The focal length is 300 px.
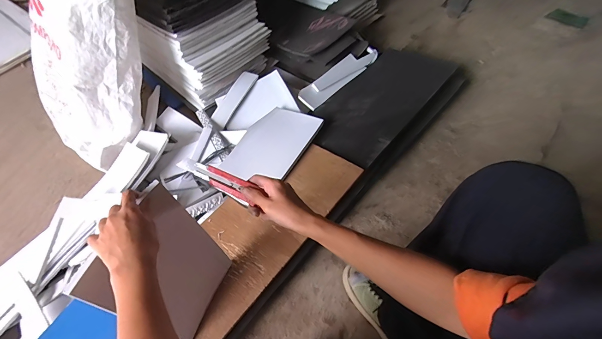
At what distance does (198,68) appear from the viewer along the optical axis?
86.0 centimetres

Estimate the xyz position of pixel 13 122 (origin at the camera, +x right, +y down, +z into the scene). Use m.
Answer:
(-1.030, -0.169, 1.020)

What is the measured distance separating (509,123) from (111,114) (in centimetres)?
122.4

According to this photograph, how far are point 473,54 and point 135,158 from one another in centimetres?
129.9

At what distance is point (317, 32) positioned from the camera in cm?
110.9

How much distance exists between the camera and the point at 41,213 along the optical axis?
0.824 m

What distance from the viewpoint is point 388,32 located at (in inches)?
50.76

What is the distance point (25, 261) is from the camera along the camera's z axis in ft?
2.101

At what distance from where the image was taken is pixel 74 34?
67.0 cm

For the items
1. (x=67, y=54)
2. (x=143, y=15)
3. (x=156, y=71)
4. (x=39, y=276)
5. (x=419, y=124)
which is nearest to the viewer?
(x=39, y=276)

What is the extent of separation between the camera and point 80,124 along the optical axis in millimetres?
833

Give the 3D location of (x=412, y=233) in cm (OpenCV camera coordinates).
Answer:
(27.5, 16.0, 77.0)

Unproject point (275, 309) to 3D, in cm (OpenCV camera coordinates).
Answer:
(-5.8, 31.3, 66.4)

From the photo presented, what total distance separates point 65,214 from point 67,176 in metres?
0.268

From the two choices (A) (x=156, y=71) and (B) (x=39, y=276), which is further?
(A) (x=156, y=71)

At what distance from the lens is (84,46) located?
693 mm

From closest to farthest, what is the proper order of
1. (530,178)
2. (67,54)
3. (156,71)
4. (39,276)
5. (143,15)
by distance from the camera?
(530,178), (39,276), (67,54), (143,15), (156,71)

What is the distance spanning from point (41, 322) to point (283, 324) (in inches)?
19.67

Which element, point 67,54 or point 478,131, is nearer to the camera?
point 67,54

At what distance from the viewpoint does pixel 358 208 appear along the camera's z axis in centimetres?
83.1

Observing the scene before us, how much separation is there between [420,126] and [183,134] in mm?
730

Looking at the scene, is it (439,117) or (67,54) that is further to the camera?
(439,117)

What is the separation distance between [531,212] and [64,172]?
113.8 centimetres
